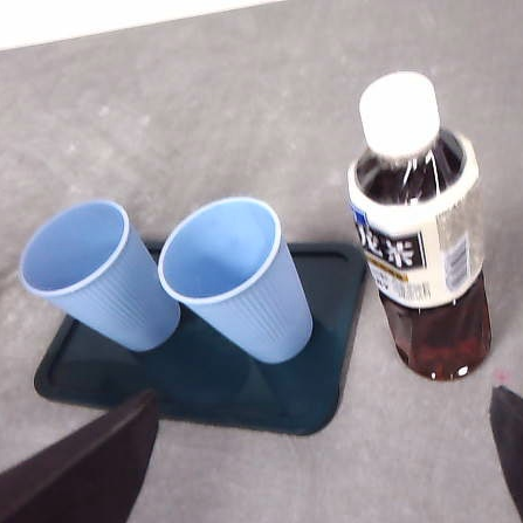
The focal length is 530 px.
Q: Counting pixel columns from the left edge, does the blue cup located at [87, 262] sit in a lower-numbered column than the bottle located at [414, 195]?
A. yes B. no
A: A. yes
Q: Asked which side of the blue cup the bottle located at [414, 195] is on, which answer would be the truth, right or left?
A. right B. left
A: A. right
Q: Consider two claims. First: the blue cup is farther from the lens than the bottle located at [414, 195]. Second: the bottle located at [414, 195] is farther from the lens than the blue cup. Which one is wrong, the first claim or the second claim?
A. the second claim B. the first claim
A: A. the second claim
